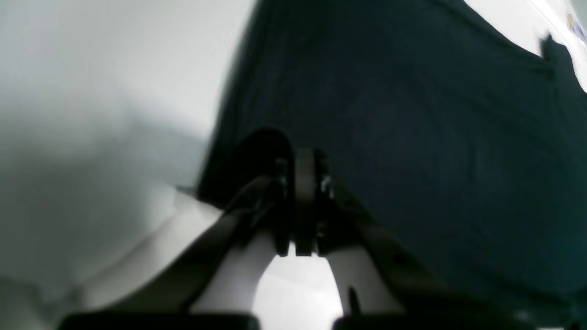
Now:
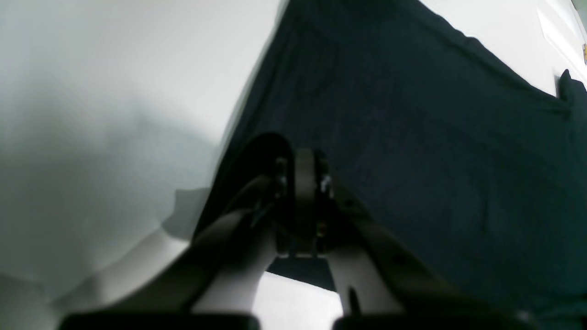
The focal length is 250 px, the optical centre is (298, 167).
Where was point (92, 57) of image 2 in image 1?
out of view
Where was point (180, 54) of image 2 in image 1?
[183, 0]
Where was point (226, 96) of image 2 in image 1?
[229, 43]
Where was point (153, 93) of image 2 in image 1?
[159, 36]
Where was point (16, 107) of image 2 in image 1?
[29, 44]
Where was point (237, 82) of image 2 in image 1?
[239, 30]
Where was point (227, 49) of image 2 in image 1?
out of view
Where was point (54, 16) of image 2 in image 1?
out of view
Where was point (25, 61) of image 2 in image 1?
out of view
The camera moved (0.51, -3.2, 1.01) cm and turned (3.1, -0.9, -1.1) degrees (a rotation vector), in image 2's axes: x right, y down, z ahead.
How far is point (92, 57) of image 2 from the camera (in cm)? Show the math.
Same point in image 1: out of view, so can't triangulate
Estimated depth ~ 14.9 cm
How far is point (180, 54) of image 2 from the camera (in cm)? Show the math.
Same point in image 1: (183, 0)
Lens distortion: small
With the camera's turn undone = (183, 0) rotated by (-3.1, 0.9, 1.1) degrees = (194, 18)
Disparity in y = 18 - 54 = -36 px
Pixels from centre = 18 - 167 = -149 px
Depth = (focal length * move down - pixels from centre * move ahead) / disparity = (250 * (-3.2) - (-149) * 1.01) / (-36) = (-800 - (-150.49)) / (-36) = -649.51 / (-36) = 18.0 cm
